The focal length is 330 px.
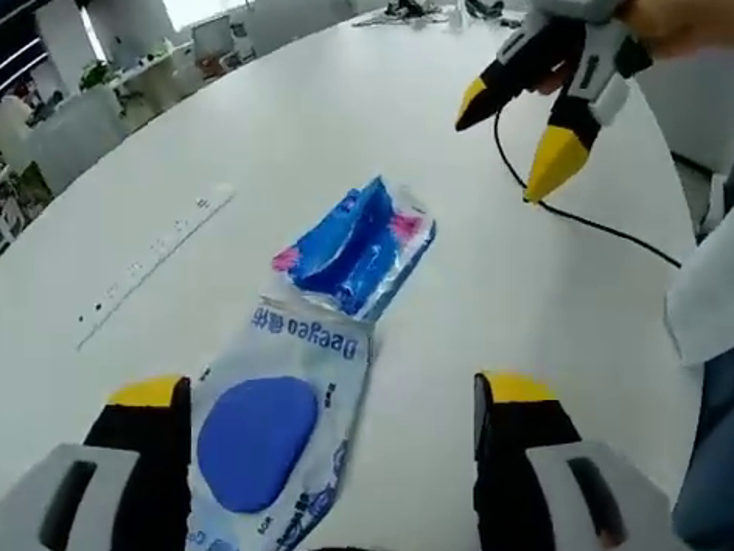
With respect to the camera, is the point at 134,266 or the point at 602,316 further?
the point at 134,266

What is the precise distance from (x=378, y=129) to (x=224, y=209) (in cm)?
24.3

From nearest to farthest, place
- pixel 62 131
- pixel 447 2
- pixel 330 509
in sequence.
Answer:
pixel 330 509 < pixel 62 131 < pixel 447 2

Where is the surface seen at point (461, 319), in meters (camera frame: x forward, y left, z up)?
(0.247, -0.073, -0.035)

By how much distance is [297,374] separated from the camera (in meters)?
0.228

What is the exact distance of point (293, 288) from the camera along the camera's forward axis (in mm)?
252

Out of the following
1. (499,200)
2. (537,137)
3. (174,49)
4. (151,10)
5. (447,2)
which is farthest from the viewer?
(151,10)

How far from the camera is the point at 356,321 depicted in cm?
23.0

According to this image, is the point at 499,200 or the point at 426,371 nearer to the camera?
the point at 426,371

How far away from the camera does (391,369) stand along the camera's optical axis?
0.231 m

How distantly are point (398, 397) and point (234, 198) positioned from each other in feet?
1.032

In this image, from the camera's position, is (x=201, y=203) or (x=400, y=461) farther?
(x=201, y=203)

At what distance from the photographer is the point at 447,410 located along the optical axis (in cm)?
20.7

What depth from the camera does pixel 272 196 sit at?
374 mm

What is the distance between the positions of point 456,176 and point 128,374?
40.3 cm

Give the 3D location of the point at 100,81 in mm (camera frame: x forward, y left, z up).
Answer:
(1976, 2597, 1827)

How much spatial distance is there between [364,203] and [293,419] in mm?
188

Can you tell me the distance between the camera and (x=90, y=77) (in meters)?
1.898

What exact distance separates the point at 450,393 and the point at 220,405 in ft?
0.534

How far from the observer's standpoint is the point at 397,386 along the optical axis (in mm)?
222

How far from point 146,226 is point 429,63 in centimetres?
65.1

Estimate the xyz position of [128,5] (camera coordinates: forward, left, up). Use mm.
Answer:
(2542, 3430, 3855)

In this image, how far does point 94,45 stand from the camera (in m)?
2.869
